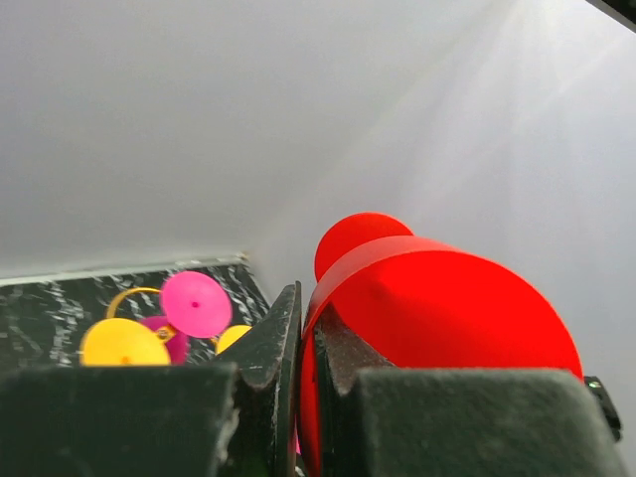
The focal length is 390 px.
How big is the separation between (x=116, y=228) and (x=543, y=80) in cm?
86.9

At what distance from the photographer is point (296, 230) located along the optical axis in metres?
1.083

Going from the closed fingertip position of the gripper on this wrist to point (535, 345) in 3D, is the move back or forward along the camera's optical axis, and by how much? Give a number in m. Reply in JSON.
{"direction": "back", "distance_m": 0.021}

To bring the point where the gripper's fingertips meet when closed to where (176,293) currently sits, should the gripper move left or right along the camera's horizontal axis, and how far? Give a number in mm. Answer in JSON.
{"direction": "left", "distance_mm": 132}

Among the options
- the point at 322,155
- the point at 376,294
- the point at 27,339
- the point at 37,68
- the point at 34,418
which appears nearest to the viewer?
the point at 34,418

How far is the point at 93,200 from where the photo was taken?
649 mm

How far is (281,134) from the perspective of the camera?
2.688 ft

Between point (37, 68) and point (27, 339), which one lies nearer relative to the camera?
point (37, 68)

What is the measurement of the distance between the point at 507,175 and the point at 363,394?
0.860m

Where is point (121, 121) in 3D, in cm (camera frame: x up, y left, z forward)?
(17.6, 27.8, 56.8)

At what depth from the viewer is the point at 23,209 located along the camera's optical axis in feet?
1.895

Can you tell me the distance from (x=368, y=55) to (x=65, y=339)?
0.759 meters

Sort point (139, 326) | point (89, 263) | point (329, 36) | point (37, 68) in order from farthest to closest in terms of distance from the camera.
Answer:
point (89, 263), point (329, 36), point (37, 68), point (139, 326)

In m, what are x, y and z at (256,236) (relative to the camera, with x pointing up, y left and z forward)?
(0.015, 0.153, 1.109)

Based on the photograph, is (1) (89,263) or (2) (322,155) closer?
(1) (89,263)

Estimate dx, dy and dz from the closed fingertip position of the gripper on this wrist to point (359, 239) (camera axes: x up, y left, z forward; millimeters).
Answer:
(20, -34, 112)

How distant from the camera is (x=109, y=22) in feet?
1.494

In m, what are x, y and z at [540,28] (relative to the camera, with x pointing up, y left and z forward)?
(0.418, -0.451, 0.755)

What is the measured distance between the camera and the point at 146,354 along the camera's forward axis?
1.081 feet

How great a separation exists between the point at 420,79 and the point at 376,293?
86.6cm

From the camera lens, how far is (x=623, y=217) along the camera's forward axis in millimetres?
679

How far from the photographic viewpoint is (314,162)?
38.69 inches

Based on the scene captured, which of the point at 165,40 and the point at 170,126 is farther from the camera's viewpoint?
the point at 170,126

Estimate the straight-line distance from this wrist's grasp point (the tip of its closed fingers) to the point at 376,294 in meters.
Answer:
0.029

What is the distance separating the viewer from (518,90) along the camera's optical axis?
2.540 ft

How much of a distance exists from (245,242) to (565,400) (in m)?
1.092

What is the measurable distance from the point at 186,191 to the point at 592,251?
778mm
